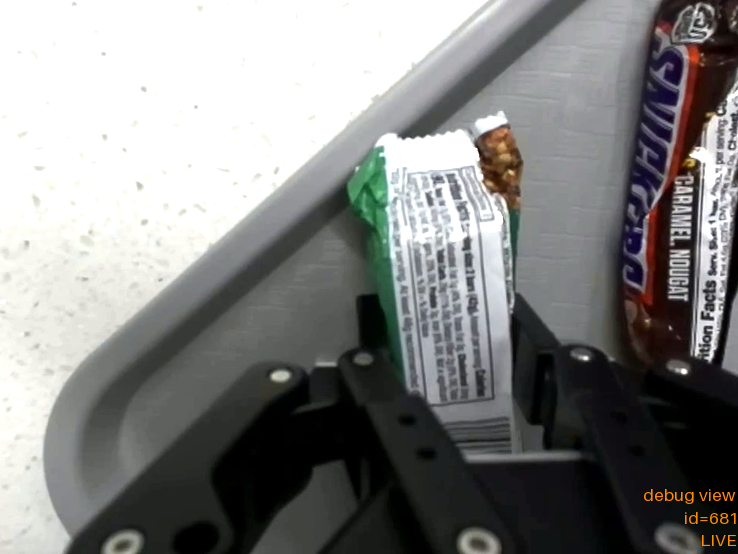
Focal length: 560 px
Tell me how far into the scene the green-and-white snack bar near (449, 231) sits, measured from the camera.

144 mm.

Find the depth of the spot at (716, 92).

161 mm.

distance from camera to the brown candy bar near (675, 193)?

174 mm.

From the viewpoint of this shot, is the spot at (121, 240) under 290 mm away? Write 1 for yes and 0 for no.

1

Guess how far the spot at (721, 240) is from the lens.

172 mm.

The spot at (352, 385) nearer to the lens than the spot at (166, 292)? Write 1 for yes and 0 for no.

1

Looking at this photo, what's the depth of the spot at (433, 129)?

179 mm.

